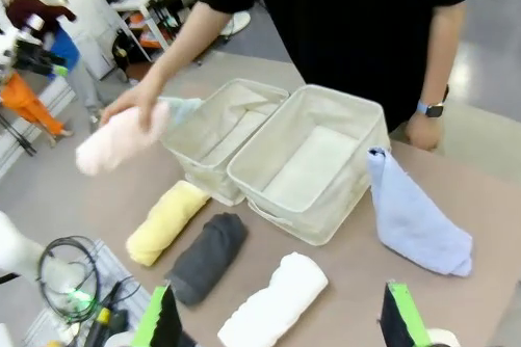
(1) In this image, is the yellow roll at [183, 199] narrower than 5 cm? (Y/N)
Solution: N.
